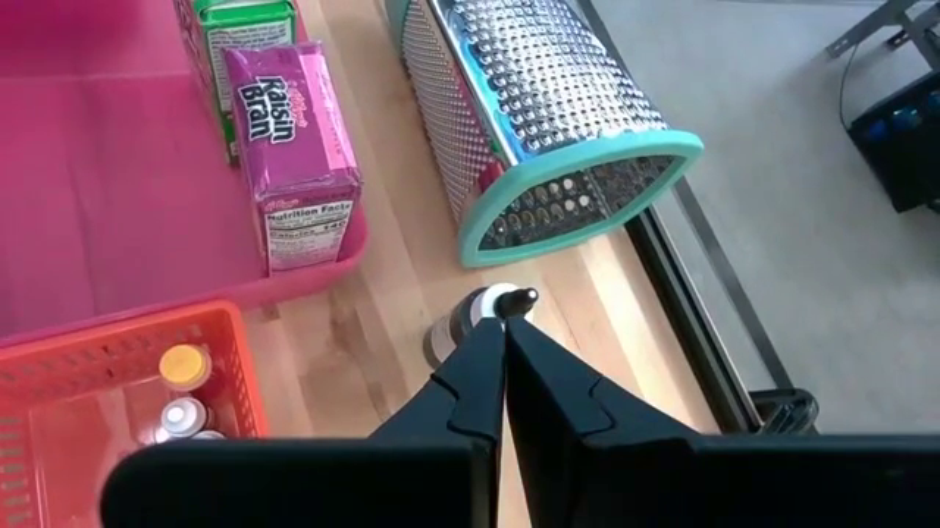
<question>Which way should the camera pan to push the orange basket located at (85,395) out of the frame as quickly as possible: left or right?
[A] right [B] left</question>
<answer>[A] right</answer>
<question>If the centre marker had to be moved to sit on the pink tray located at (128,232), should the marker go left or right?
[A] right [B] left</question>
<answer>[B] left</answer>
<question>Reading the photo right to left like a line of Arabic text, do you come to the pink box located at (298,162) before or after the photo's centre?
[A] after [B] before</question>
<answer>[A] after</answer>
